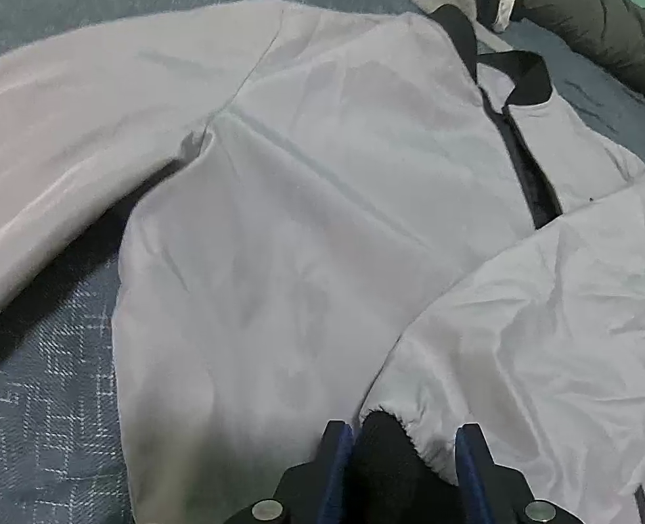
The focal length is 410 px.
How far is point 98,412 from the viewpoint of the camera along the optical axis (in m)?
0.12

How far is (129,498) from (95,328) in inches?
2.51

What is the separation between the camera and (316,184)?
0.18 metres

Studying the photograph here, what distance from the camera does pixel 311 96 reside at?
0.22 m

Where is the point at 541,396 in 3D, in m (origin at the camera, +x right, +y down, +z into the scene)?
(0.100, 0.060, 0.160)

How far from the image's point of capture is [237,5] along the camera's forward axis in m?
0.26

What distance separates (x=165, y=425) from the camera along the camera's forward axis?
114 millimetres

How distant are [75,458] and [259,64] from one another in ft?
0.70

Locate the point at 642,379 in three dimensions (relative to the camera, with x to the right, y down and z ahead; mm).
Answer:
(192, 66, 183)

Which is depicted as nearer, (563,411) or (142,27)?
(563,411)

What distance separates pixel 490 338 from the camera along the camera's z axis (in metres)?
0.16

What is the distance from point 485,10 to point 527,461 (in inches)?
23.37

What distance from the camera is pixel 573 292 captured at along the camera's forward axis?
0.678 ft

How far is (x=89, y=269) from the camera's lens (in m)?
0.15

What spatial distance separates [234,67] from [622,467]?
0.30 meters

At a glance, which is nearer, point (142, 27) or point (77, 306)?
point (77, 306)

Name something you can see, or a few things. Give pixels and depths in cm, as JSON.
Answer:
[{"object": "grey jacket", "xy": [283, 193], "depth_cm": 17.4}]

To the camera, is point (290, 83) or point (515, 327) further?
point (290, 83)
